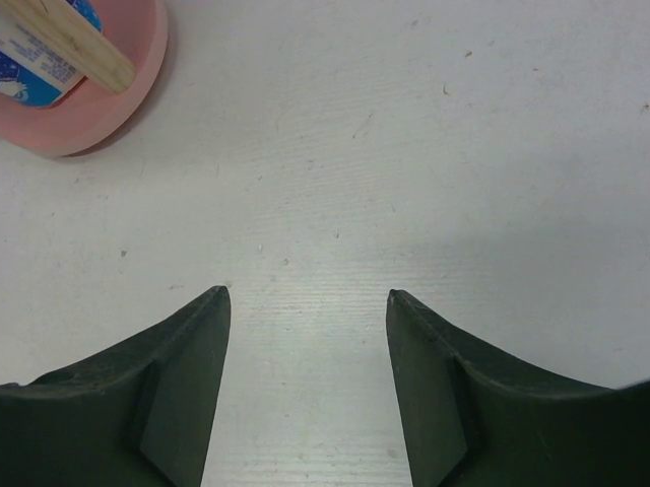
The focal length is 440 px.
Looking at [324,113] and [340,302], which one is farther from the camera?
[324,113]

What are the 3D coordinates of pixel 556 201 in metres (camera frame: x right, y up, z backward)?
(0.131, 0.024, -0.252)

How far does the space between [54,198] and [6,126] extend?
0.236 feet

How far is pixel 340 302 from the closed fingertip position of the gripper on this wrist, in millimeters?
126

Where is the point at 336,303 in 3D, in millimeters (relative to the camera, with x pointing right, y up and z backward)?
(7, -37, -274)

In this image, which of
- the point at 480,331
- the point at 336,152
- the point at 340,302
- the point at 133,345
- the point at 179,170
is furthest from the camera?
the point at 179,170

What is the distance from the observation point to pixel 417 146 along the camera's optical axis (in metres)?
0.28

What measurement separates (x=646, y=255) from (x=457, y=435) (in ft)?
0.71

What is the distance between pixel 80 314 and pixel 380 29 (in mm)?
304

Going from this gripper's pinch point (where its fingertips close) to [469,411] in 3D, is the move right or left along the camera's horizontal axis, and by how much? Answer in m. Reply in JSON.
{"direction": "right", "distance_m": 0.030}

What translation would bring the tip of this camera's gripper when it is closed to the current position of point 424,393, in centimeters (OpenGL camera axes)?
(2.9, -1.6, 4.9)

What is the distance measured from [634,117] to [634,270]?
3.50 inches

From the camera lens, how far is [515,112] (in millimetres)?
271

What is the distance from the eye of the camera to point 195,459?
0.346 ft

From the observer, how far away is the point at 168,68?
361 mm

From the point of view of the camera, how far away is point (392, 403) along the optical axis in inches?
9.87

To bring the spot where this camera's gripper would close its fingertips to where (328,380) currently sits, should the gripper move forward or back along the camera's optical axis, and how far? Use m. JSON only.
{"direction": "forward", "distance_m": 0.114}

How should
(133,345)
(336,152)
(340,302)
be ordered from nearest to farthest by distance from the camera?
1. (133,345)
2. (340,302)
3. (336,152)

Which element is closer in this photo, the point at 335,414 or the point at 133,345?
the point at 133,345

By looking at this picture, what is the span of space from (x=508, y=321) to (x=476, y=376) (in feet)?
0.61

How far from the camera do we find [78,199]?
35.4cm

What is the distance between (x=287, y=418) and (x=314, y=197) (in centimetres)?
14.1

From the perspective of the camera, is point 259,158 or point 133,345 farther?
point 259,158

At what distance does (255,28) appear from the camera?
34.5 centimetres

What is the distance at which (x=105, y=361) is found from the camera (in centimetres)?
8.3

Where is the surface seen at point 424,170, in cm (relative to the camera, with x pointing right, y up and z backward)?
(6.2, 4.6, -27.8)

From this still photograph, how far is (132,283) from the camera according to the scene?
0.32 meters
